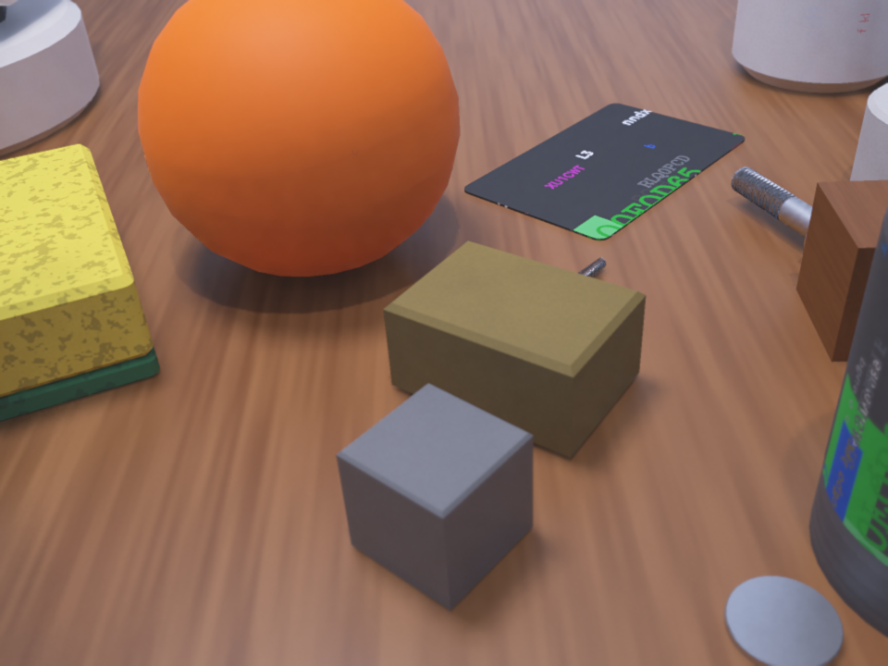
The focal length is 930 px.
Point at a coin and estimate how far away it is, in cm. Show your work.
Position in the image: (783, 623)
Opposite edges: (724, 621), (840, 621)
Size in pixels = 840 - 724 = 116 px
True size ≈ 1.9 cm
Distance = focal length × true size / size in pixels = 930 × 1.9 / 116 = 15.2 cm
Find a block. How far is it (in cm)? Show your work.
Position in the image: (518, 341)
Opposite edges: (403, 293), (629, 384)
Size in pixels = √((629 - 403)² + (384 - 293)²) = 244 px
True size ≈ 5.4 cm
Distance = focal length × true size / size in pixels = 930 × 5.4 / 244 = 20.6 cm
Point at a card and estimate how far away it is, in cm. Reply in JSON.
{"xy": [605, 169], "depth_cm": 30.0}
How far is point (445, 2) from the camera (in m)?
0.46
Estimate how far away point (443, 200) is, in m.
0.29
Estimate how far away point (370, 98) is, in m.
0.21
